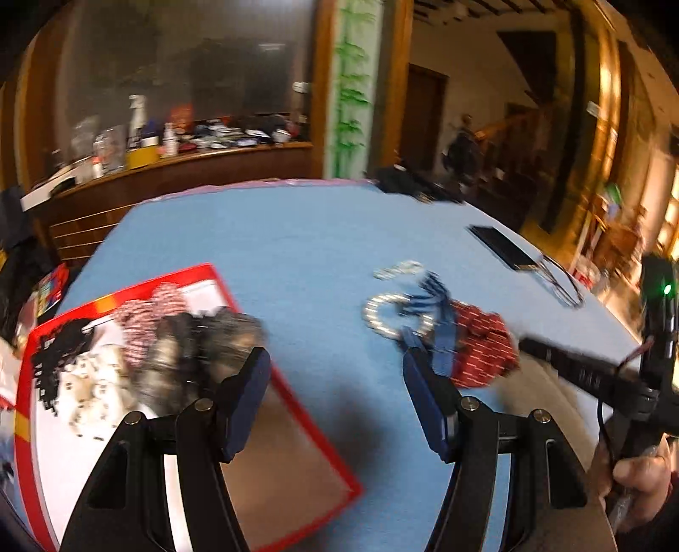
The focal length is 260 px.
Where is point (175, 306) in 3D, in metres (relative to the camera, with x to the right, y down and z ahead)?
(-0.143, 0.020, 0.198)

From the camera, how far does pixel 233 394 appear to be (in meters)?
0.078

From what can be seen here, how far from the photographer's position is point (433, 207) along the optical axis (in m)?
0.582

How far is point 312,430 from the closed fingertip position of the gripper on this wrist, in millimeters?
62

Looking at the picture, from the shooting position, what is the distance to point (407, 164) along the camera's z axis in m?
0.639

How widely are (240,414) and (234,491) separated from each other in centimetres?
10.6

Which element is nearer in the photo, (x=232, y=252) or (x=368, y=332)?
(x=368, y=332)

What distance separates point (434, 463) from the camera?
0.148 m

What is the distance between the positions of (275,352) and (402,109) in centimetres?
87.6

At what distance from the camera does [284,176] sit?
30.22 inches

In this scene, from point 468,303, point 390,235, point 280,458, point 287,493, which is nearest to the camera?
point 287,493

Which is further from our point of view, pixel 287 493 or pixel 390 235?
pixel 390 235

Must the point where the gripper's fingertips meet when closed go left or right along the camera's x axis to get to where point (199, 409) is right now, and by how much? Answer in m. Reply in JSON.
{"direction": "left", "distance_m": 0.044}

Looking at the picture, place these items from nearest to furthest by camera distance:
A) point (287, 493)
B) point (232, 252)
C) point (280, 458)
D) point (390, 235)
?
1. point (287, 493)
2. point (280, 458)
3. point (232, 252)
4. point (390, 235)

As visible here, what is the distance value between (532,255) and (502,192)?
9.236 feet

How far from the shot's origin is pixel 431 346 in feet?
0.701

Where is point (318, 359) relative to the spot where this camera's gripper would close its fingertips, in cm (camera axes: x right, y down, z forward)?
(-1.7, 3.1, 9.1)

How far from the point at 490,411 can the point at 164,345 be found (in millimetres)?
187

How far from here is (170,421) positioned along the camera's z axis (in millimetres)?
66

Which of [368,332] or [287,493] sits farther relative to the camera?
[368,332]

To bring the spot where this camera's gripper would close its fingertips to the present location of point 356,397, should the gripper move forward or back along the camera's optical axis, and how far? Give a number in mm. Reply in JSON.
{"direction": "forward", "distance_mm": 64}

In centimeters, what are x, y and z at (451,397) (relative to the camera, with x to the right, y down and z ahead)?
(3.8, 3.8, 7.6)

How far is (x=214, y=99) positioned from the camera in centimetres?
65.5

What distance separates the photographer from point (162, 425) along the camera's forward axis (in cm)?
6.3

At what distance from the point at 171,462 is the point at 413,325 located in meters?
0.254

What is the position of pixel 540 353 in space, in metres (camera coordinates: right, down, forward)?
(0.174, 0.060, 0.169)

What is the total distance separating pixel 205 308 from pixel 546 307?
458 millimetres
